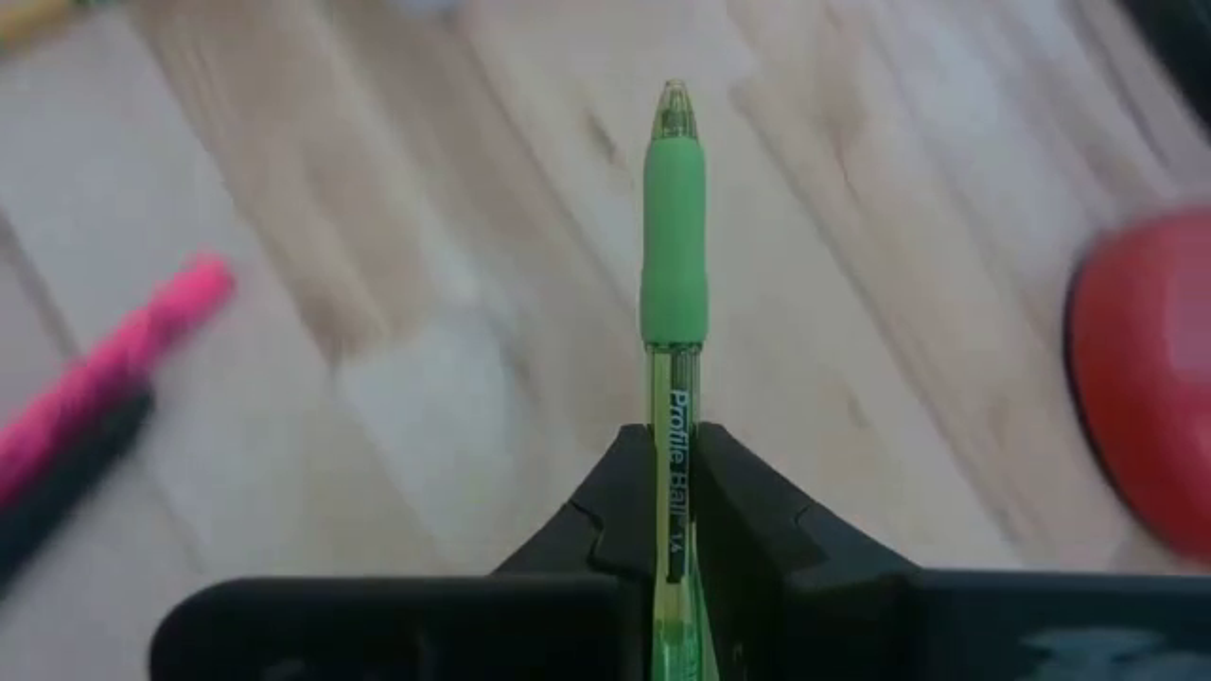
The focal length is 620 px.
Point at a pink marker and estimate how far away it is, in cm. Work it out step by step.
Pixel: (110, 371)
Edge pixels: (88, 357), (124, 398)
Apparent size = sqrt((124 - 88)^2 + (398 - 357)^2) = 55 px
Physical size ≈ 1.2 cm
Distance = focal length * physical size / apparent size = 620 * 1.2 / 55 = 13.5 cm
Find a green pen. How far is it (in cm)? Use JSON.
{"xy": [674, 169], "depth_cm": 10.1}
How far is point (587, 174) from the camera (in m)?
0.189
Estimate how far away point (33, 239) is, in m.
0.140
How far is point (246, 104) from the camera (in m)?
0.162
